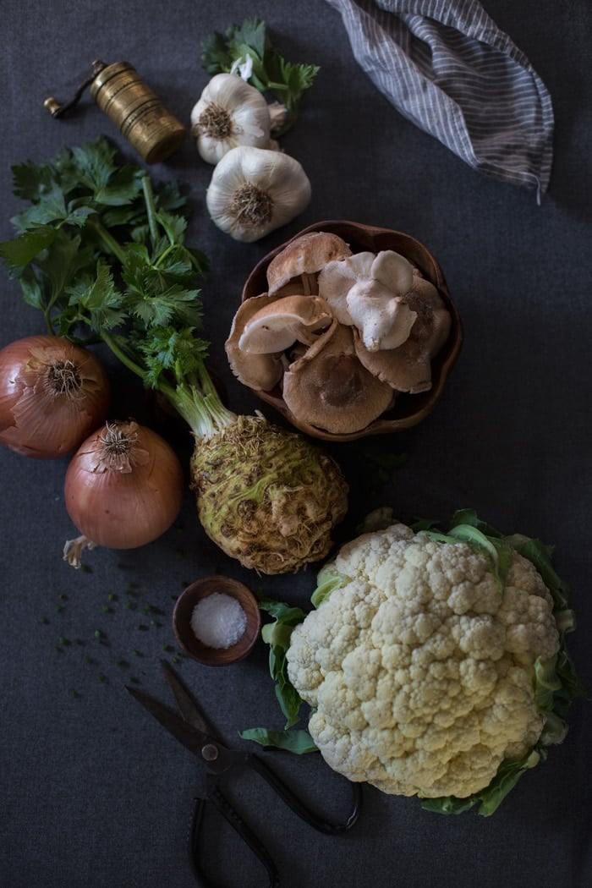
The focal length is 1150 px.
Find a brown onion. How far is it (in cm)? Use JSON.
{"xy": [123, 490], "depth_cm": 75.9}
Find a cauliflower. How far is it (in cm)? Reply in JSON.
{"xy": [434, 662], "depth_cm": 71.9}
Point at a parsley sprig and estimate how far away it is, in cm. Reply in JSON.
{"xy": [262, 65], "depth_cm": 82.5}
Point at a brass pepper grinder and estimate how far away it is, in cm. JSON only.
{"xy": [128, 109], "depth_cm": 81.6}
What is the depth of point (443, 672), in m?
0.717
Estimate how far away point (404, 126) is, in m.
0.848
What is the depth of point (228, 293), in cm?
84.1
